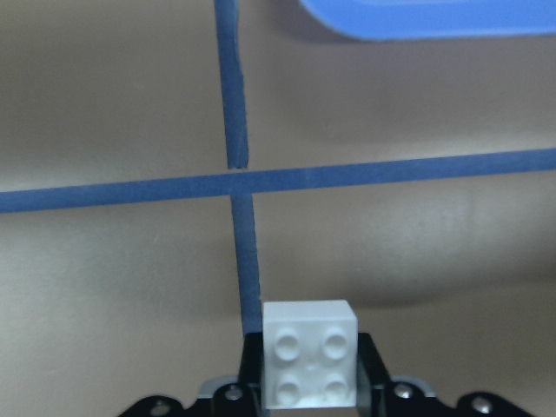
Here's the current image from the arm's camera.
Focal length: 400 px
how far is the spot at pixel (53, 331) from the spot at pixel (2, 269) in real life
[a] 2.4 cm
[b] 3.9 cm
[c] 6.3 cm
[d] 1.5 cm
b
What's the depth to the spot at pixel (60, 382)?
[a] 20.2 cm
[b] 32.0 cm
a
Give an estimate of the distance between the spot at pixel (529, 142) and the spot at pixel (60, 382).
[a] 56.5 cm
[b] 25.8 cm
b
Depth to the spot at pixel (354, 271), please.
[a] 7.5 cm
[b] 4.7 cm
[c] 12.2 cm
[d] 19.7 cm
d
